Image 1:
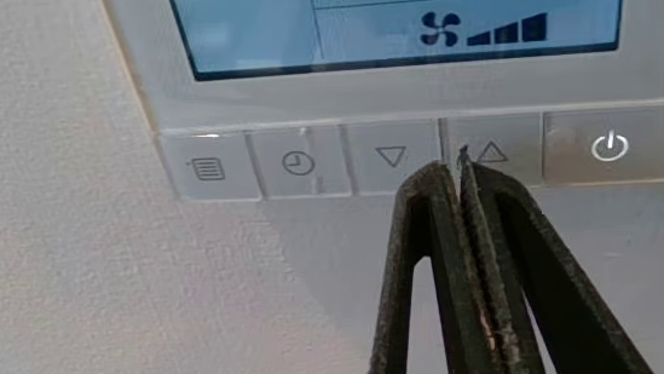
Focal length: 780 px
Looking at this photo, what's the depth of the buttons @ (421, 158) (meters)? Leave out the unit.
0.126
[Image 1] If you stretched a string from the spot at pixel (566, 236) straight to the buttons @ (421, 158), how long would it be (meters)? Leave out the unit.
0.045
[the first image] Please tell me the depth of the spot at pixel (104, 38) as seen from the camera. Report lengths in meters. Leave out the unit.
0.136
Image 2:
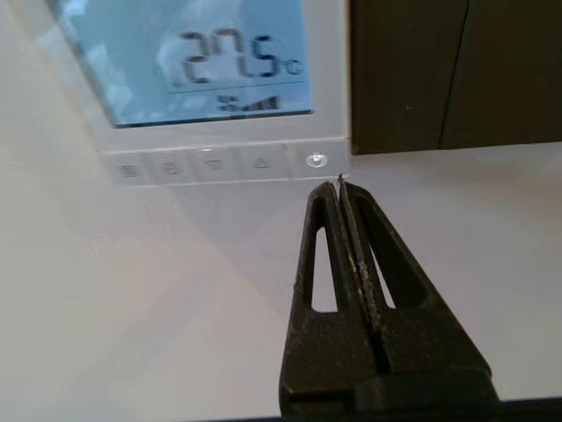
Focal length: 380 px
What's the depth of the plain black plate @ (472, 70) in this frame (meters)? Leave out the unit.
0.102
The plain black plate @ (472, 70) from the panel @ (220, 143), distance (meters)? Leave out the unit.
0.076
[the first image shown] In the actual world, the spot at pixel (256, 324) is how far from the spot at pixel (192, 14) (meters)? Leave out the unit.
0.085
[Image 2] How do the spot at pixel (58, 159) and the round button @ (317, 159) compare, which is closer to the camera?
round button @ (317, 159)
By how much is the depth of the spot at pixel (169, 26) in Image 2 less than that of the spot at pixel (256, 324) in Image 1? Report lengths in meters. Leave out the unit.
0.081
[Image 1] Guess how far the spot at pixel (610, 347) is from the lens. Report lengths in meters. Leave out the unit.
0.089
